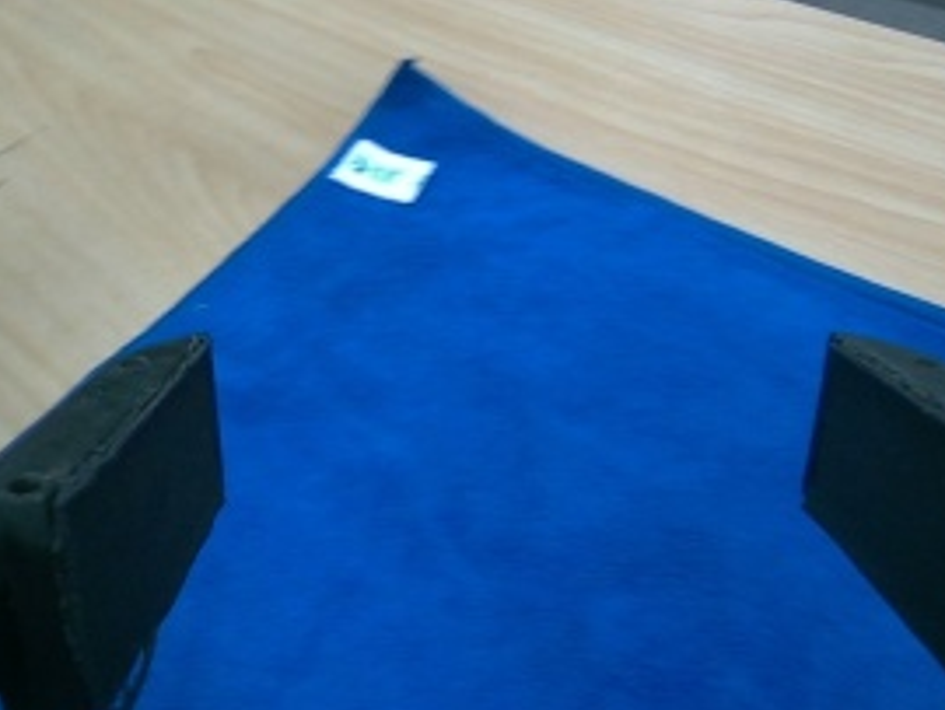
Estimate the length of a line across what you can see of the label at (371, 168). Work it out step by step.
True size ≈ 3.6 cm
Edge pixels: (339, 158), (422, 185)
Apparent size = sqrt((422 - 339)^2 + (185 - 158)^2) = 87 px
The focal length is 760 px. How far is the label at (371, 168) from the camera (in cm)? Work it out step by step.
Distance = focal length * true size / apparent size = 760 * 3.6 / 87 = 31.4 cm
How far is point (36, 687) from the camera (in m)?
0.07
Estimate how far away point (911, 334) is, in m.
0.23
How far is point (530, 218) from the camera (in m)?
0.28
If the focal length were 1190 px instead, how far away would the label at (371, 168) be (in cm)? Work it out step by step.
Distance = focal length * true size / apparent size = 1190 * 3.6 / 87 = 49.2 cm
